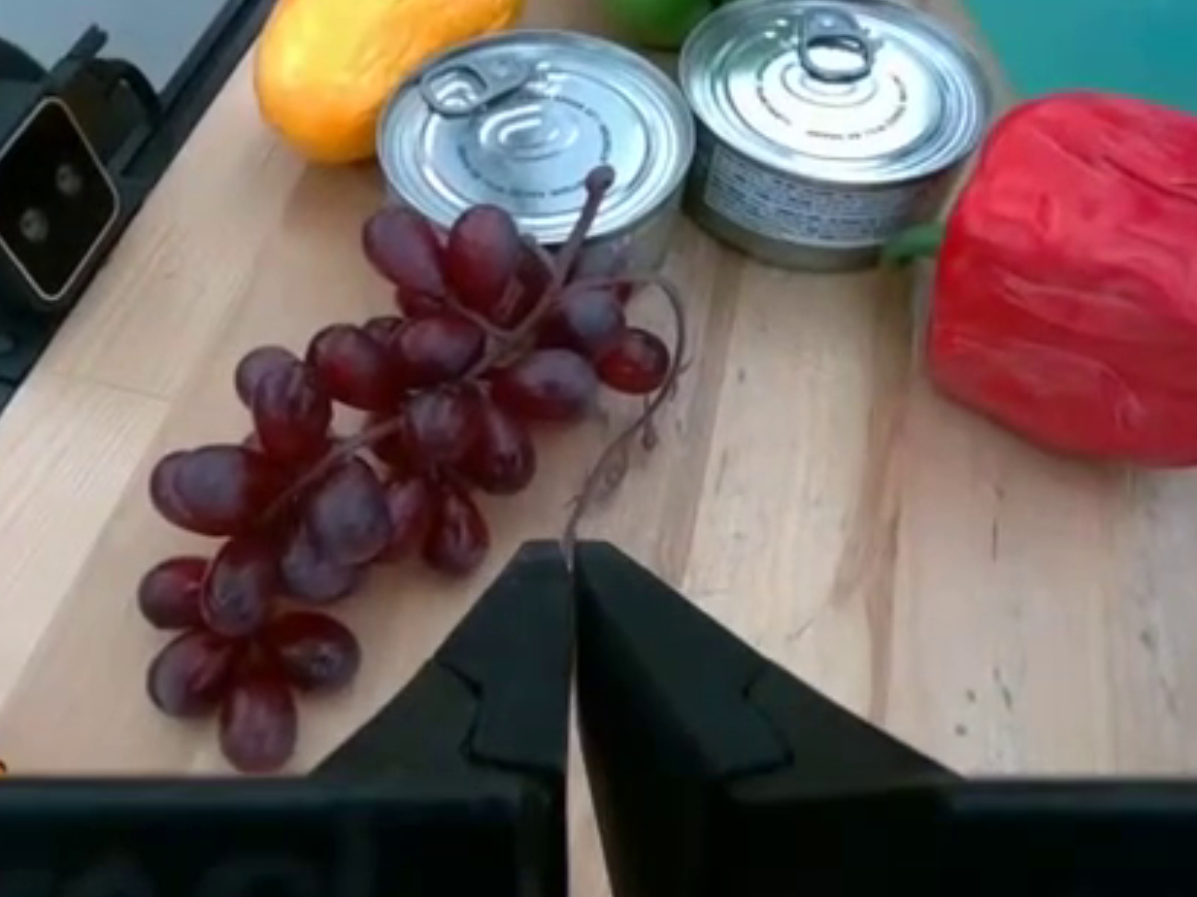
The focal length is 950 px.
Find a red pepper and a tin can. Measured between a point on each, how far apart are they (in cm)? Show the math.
Red pepper: pixel (1146, 266), depth ≈ 18.8 cm
Tin can: pixel (834, 88), depth ≈ 26.5 cm
Gap in the image plane ≈ 7.1 cm
Depth gap = 26.5 − 18.8 = 7.7 cm
Straight-line distance = √(gap in the image plane² + depth gap²) = √(7.1² + 7.7²) = 10.5 cm
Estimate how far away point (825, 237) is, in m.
0.256
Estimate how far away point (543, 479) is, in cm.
23.4
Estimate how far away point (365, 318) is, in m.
0.264
